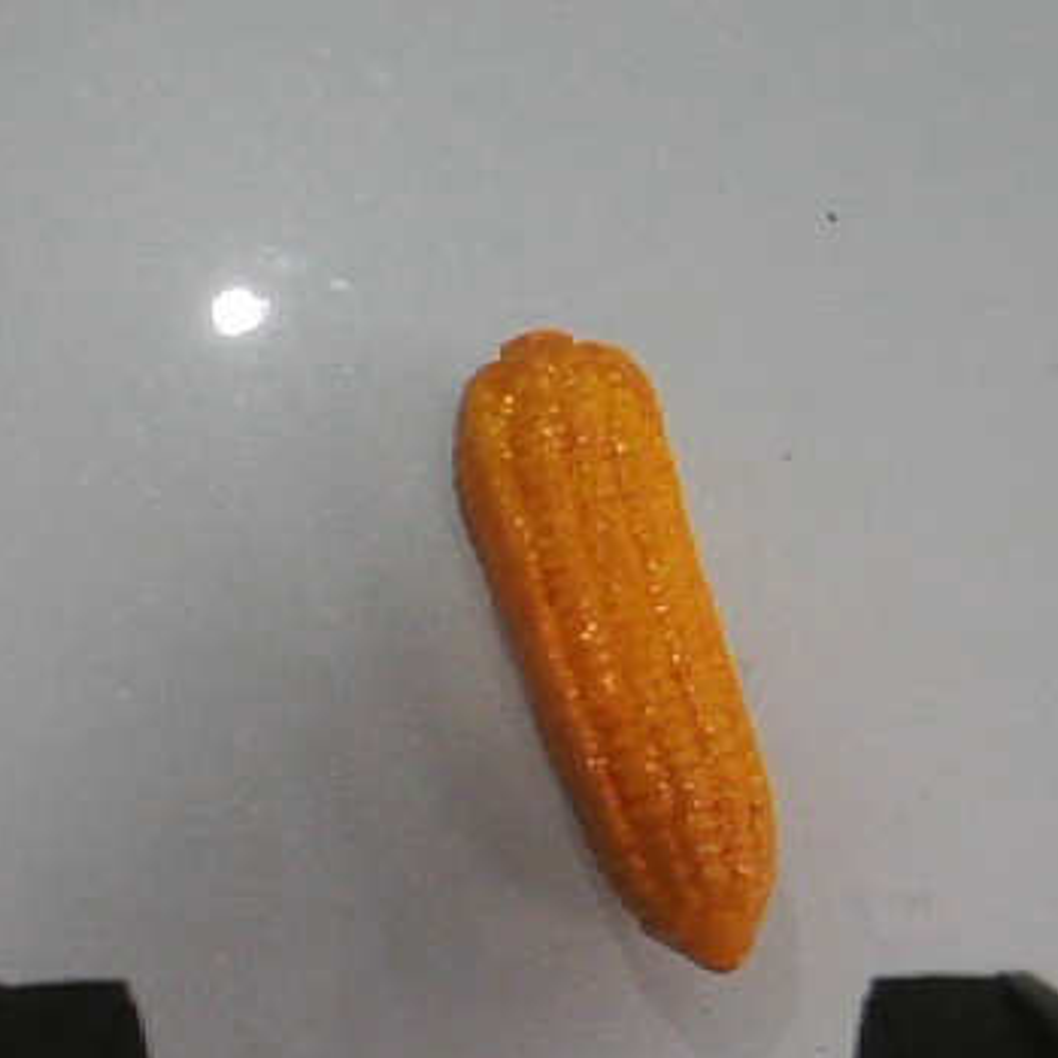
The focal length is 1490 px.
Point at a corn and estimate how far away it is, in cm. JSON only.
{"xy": [568, 477], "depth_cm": 30.2}
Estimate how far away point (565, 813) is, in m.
0.32
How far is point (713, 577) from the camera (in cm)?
33.9
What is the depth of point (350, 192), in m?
0.37
